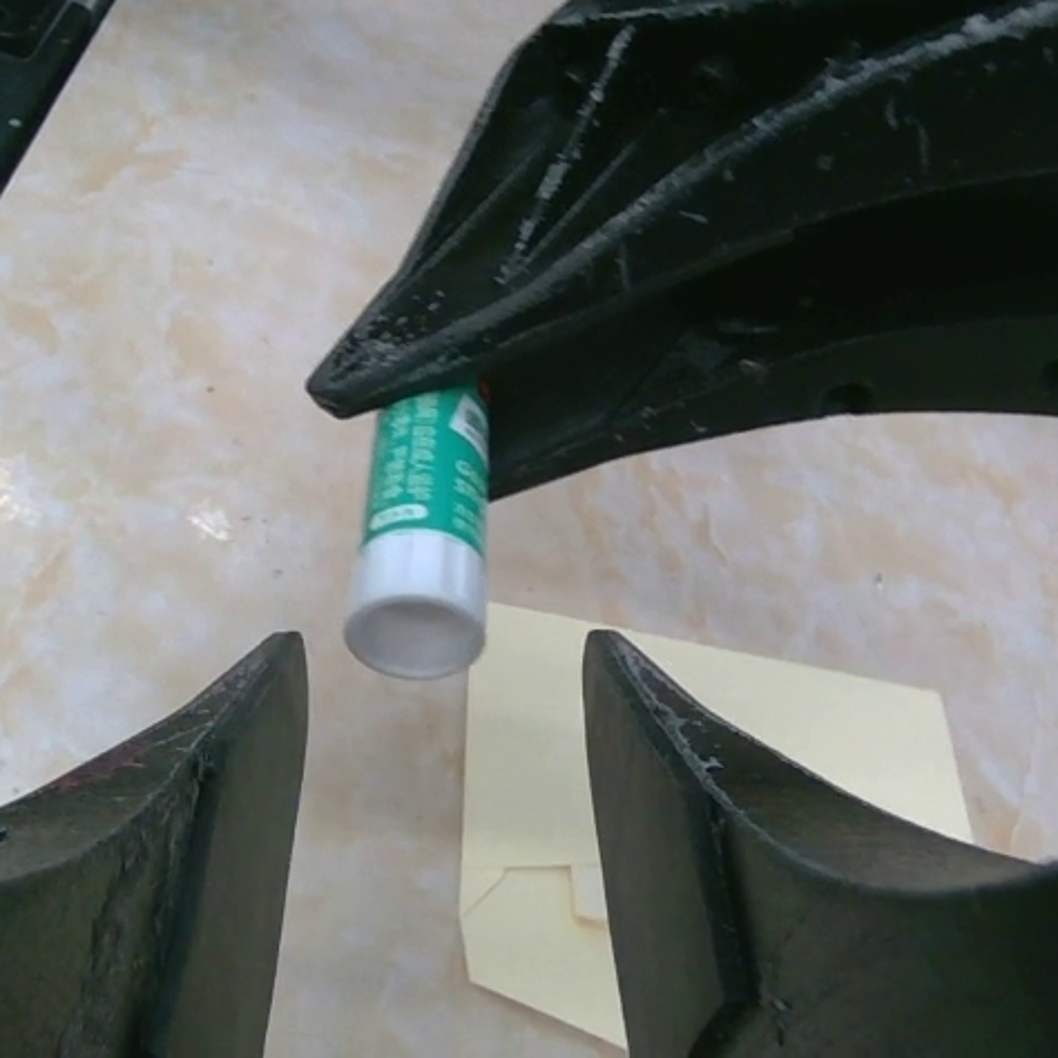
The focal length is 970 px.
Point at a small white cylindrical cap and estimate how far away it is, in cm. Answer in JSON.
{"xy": [414, 623], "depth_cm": 13.1}
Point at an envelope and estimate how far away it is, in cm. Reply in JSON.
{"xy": [862, 728], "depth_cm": 39.4}
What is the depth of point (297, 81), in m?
0.449
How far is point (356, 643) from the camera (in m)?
0.134
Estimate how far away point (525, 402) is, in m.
0.171
